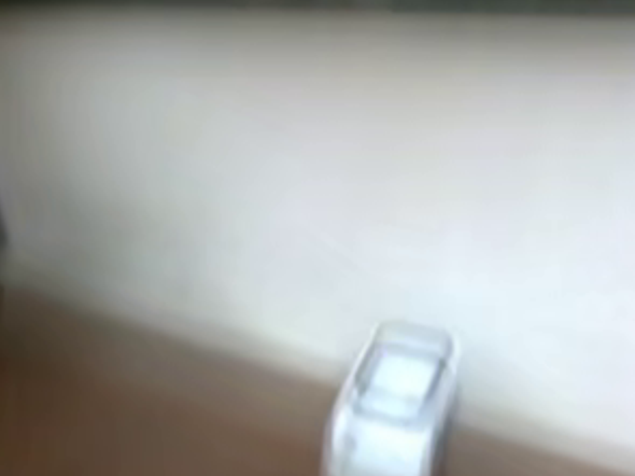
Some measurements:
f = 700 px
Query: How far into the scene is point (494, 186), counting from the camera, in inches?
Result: 24.5 inches.
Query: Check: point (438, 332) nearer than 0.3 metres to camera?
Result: No.
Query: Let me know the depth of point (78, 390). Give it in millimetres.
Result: 781 millimetres.
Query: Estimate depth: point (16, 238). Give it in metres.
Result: 0.969 metres.
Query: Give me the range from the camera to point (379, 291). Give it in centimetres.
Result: 71.1 centimetres.
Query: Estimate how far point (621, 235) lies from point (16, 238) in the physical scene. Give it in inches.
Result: 30.6 inches.
